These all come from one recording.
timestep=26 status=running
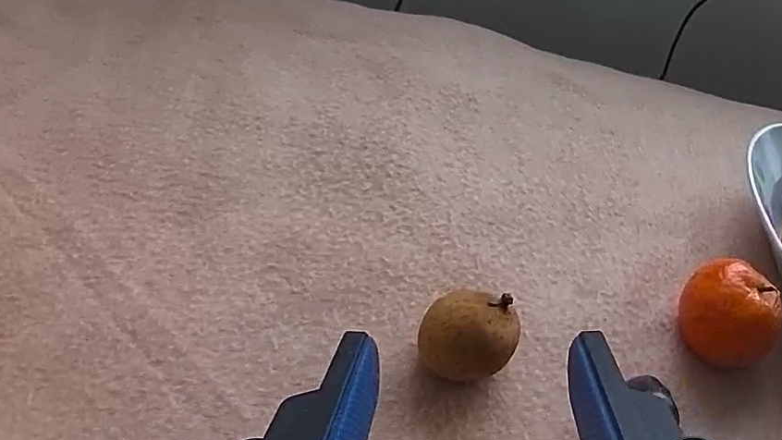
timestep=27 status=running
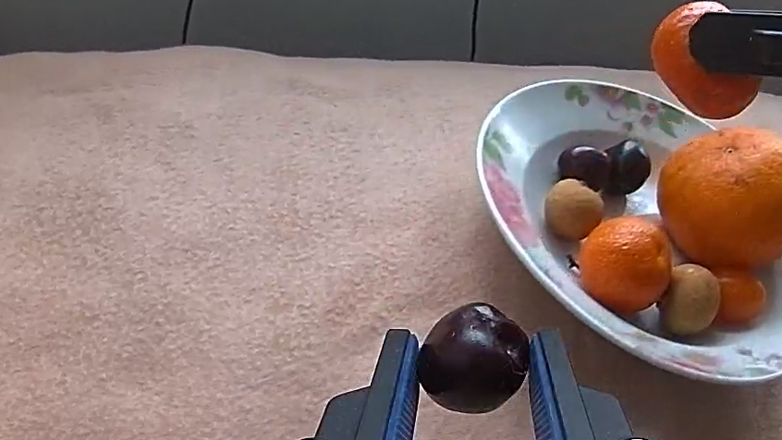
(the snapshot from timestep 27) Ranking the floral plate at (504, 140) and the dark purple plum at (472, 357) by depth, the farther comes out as the floral plate.
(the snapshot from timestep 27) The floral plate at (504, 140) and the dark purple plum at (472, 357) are 151 mm apart.
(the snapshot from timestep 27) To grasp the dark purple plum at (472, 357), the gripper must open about 22 mm.
